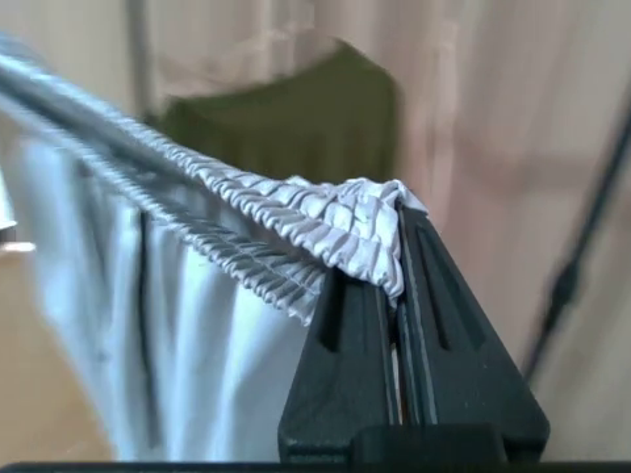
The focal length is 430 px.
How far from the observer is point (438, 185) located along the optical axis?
0.803 metres

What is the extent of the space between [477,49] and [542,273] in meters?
0.437

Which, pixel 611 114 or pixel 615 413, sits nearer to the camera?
pixel 611 114

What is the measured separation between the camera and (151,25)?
0.904 meters

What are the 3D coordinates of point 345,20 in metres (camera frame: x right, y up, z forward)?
(0.053, 0.371, 0.729)

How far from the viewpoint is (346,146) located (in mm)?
795

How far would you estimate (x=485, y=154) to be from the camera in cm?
73.5

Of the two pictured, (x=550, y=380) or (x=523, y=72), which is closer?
(x=523, y=72)

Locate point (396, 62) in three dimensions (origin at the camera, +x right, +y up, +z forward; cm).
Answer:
(14.1, 30.0, 72.3)

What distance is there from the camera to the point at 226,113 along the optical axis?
60.1 cm

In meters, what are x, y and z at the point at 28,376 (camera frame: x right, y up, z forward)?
(-0.782, -0.384, 1.233)

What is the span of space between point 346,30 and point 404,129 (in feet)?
0.650

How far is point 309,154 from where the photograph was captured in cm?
74.1

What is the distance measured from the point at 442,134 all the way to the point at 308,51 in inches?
11.34

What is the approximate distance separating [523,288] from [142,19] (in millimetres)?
951

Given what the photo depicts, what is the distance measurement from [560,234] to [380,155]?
0.365 meters

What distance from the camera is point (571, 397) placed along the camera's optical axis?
0.895 metres

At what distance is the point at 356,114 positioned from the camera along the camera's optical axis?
793 millimetres

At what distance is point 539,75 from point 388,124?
266 millimetres

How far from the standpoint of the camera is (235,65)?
0.860 metres
